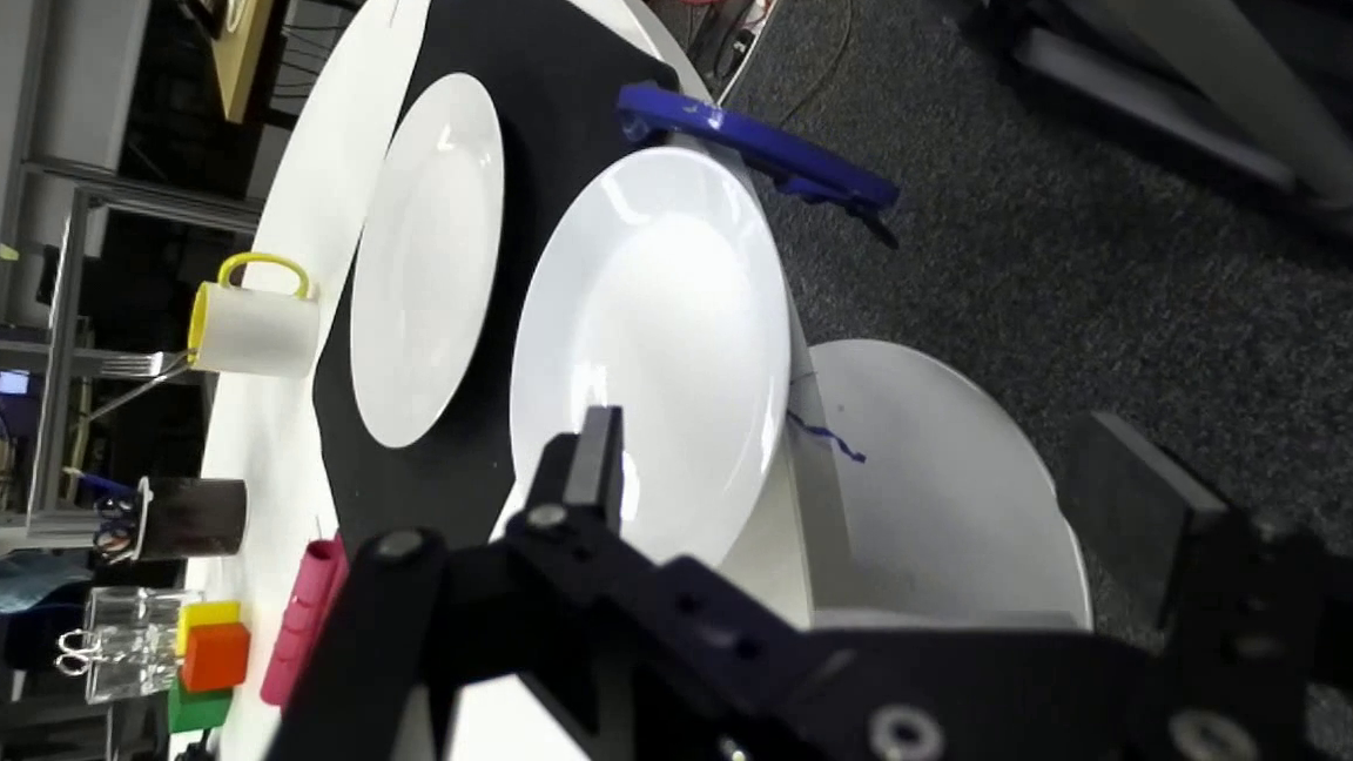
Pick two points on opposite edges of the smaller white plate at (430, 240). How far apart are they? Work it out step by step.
Physical span: about 24.0 cm
Opposite edges: (385, 446), (467, 75)
Apparent span = sqrt((467 - 385)^2 + (446 - 75)^2) = 380 px
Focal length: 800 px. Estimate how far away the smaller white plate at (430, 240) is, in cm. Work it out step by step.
Distance from the camera = focal length * physical span / apparent span = 800 * 24.0 / 380 = 50.5 cm
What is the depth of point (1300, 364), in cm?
78.1
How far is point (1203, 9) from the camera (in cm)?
41.9
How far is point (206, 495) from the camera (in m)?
0.886
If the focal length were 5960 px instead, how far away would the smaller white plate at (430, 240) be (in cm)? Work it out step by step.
Distance from the camera = focal length * physical span / apparent span = 5960 * 24.0 / 380 = 376.4 cm
